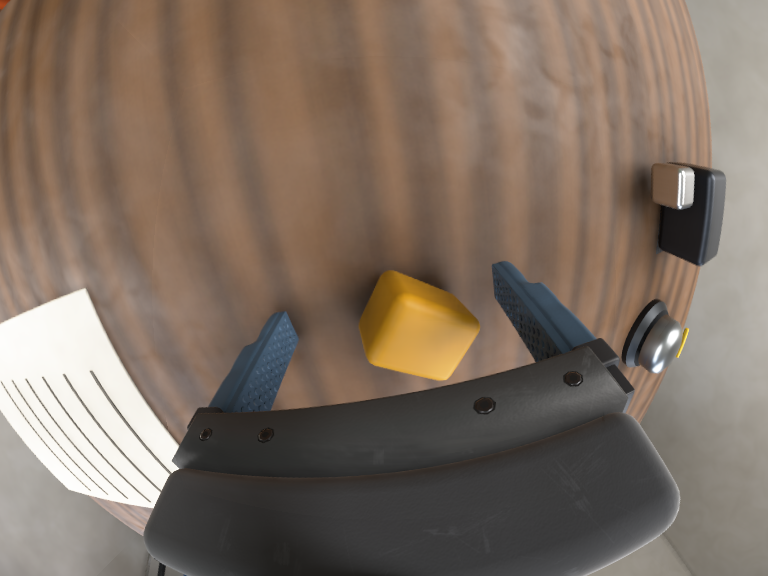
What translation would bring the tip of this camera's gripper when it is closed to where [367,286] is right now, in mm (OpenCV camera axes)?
(-12, -9, 9)

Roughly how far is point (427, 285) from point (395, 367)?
48mm

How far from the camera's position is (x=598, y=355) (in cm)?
6.7

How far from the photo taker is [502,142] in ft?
0.470

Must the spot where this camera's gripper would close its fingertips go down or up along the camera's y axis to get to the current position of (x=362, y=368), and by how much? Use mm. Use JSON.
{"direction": "down", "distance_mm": 43}

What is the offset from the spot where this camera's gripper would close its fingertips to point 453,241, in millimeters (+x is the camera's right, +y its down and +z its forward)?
(36, -35, 9)

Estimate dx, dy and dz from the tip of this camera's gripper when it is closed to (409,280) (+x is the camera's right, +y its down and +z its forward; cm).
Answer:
(1.0, -1.2, -0.3)

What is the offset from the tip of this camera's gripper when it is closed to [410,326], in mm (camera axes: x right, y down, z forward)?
(9, 8, -23)

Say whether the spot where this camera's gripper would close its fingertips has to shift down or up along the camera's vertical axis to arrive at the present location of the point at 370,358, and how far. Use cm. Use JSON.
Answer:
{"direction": "down", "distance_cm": 2.4}

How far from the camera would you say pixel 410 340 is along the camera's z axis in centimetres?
13.2

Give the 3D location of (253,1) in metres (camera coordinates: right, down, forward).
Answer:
(-0.066, -0.144, 0.087)

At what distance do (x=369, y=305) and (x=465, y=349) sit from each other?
0.055 metres

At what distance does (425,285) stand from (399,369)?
0.152ft

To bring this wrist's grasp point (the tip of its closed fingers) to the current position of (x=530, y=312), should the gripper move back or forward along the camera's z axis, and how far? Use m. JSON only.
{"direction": "back", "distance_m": 0.054}

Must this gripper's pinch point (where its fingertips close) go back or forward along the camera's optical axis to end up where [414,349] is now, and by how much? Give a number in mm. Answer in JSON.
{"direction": "back", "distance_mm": 18}

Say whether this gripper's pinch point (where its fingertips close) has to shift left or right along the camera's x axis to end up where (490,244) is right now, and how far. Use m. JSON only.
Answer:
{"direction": "right", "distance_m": 0.061}

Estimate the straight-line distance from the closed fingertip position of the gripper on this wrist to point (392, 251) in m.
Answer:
0.028

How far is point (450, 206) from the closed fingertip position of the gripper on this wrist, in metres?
0.062

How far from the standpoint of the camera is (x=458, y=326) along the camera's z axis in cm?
13.5

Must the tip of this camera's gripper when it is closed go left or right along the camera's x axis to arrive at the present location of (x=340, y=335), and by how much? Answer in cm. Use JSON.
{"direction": "left", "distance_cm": 2.8}
